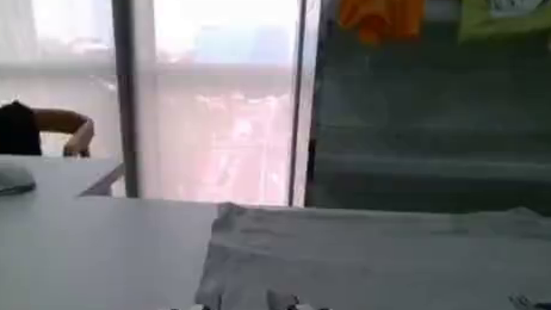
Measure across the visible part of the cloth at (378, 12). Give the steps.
True size ≈ 18.0 cm
Endpoints: (339, 12), (422, 12)
Size in the image = 422 − 339 = 83 px
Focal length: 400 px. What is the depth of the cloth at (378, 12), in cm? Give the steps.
Depth = focal length × true size ÷ size in the image = 400 × 18.0 ÷ 83 = 86.7 cm
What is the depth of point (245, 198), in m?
1.70
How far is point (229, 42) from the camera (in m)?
1.49
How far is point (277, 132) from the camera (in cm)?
157.4
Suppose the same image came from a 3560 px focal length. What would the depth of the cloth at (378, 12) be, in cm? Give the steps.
Depth = focal length × true size ÷ size in the image = 3560 × 18.0 ÷ 83 = 772.0 cm
